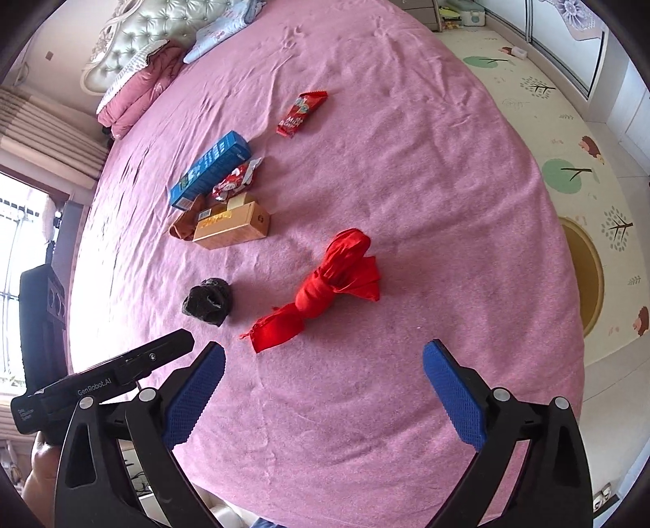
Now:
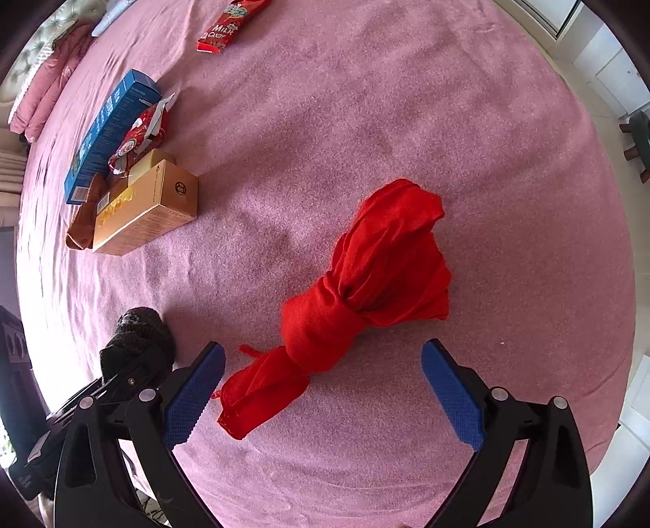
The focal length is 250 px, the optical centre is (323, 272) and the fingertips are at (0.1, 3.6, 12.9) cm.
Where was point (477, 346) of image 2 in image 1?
[400, 326]
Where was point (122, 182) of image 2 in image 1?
[221, 205]
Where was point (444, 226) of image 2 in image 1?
[388, 256]
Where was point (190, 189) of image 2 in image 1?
[265, 220]
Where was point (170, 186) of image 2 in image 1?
[255, 217]
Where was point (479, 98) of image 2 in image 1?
[431, 181]
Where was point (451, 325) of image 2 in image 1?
[383, 309]
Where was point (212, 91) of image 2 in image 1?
[284, 164]
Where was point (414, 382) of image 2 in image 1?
[360, 340]
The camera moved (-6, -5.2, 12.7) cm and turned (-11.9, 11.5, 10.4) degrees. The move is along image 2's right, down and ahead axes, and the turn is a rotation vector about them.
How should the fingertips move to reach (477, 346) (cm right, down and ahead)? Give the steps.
In image 1: (400, 326)
Lens distortion: too large to triangulate
Estimated depth ≈ 12.2 cm
Right of the camera ≈ 9.1 cm
Down from the camera ≈ 4.3 cm
Offset = (right, down, depth) - fingertips = (9.1, 4.3, 12.2) - (0.1, 3.6, 12.9) = (9.0, 0.7, -0.7) cm
Between the fingers? no
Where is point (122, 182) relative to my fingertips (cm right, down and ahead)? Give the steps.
In image 1: (221, 205)
Lens distortion: too large to triangulate
Estimated depth ≈ 15.8 cm
Right of the camera ≈ -17.9 cm
Down from the camera ≈ -8.1 cm
Offset = (right, down, depth) - fingertips = (-17.9, -8.1, 15.8) - (0.1, 3.6, 12.9) = (-18.0, -11.7, 2.9) cm
Between the fingers? no
